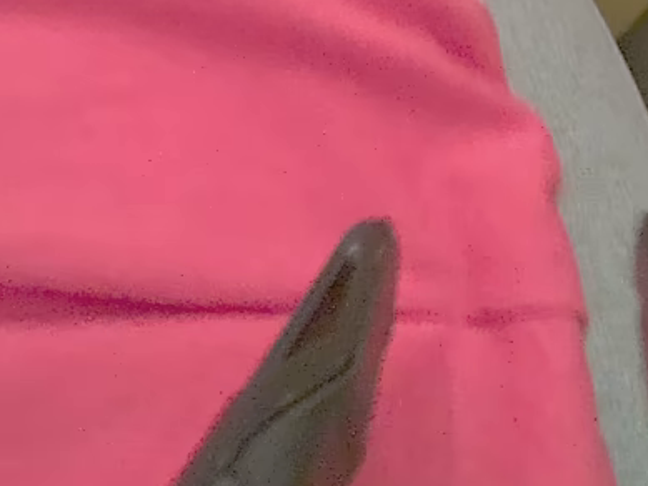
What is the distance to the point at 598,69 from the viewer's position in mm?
280

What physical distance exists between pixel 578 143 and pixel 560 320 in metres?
0.074

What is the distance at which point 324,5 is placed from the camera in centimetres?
23.2

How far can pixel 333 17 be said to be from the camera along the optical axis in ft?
0.760

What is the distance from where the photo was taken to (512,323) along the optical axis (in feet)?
0.673

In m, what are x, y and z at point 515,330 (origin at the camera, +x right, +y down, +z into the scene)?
(0.048, 0.022, 0.204)

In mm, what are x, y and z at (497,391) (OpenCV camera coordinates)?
(41, 36, 195)

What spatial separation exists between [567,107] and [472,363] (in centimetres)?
10.4

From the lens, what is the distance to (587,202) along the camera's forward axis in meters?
0.239

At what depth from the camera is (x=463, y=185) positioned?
0.224 metres

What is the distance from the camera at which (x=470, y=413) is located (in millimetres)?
191

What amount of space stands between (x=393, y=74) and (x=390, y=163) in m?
0.027

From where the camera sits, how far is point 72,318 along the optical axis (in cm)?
18.2

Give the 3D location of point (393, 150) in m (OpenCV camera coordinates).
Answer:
(0.019, -0.026, 0.227)

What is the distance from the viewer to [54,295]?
0.184 m
